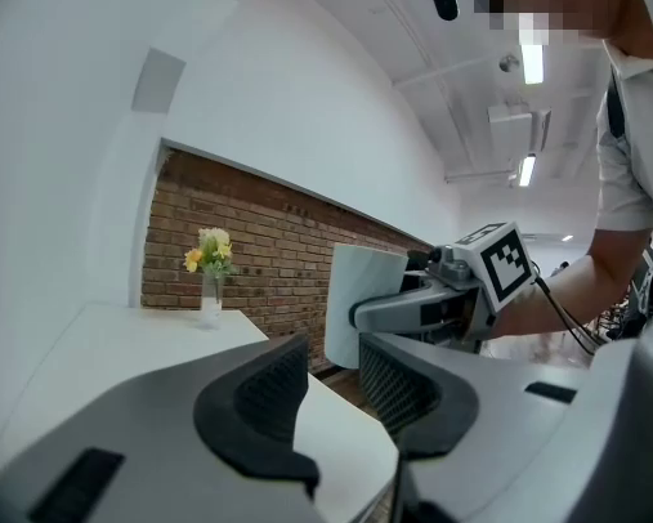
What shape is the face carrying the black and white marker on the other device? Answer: The face with the marker is roughly square.
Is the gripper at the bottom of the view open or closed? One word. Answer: Open
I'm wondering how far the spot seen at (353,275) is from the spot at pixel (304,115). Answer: 117.6 cm.
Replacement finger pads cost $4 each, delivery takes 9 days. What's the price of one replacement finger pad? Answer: $4 each
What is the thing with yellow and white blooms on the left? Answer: It's a bunch of flowers in a clear vase.
